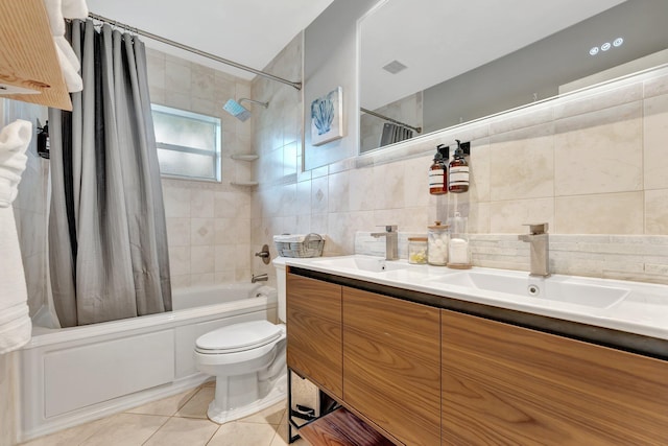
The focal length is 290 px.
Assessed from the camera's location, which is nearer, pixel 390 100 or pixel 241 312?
pixel 390 100

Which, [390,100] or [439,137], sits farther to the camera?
[390,100]

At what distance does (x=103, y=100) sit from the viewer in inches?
70.1

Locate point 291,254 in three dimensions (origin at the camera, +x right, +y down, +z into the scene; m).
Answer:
(-0.28, 0.20, 1.87)

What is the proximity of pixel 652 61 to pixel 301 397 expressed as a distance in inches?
68.8

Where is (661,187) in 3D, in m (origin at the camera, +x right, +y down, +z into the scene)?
(0.90, -0.10, 0.79)

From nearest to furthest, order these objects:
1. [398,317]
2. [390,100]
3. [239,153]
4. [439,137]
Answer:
[398,317] → [439,137] → [390,100] → [239,153]

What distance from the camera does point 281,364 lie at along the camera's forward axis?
1855 millimetres

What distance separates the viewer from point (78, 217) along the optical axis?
65.0 inches

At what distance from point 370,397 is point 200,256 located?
2328 mm

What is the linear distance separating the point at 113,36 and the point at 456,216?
2360 millimetres

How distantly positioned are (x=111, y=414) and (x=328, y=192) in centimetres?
178

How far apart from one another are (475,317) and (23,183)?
2.21m

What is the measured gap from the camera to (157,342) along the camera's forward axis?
1725 mm

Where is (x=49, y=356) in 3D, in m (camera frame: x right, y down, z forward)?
(-1.44, 0.68, 1.45)

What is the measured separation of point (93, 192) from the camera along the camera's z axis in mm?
1690

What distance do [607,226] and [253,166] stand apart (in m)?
2.84

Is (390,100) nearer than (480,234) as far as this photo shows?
No

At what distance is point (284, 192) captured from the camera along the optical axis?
97.7 inches

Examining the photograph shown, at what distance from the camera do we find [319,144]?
6.73 feet

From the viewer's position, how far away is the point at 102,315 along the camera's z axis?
170cm

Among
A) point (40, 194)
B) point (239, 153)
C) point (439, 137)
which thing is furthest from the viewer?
point (239, 153)

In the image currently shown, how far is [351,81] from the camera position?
1.83 m
